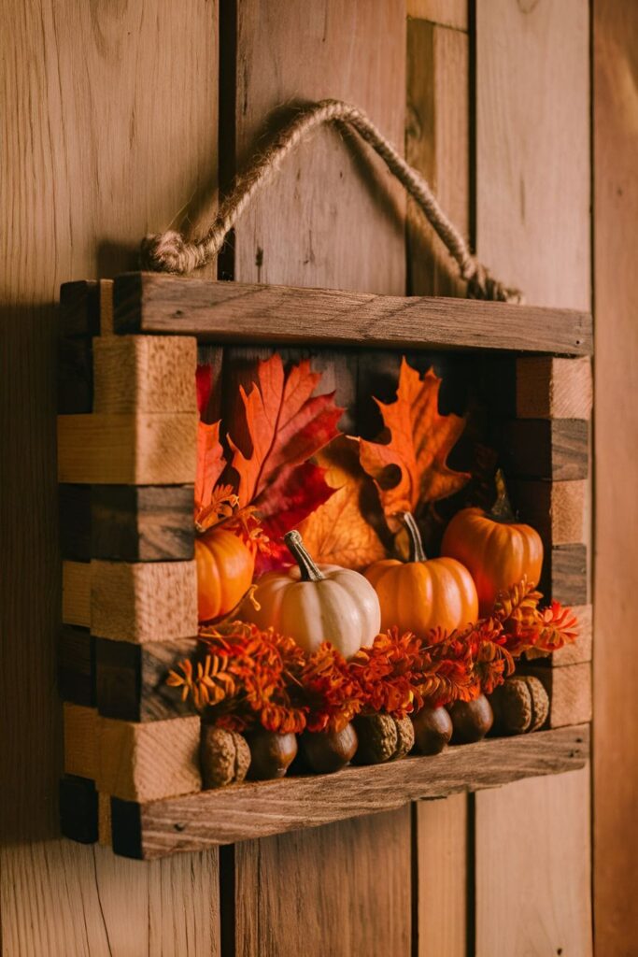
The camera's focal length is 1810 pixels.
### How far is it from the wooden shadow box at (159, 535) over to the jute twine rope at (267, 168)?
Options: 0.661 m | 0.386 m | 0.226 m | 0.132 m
0.226 m

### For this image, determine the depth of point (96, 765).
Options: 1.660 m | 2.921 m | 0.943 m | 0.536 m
0.943 m

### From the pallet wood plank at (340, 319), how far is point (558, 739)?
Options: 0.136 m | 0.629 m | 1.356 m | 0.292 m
0.292 m

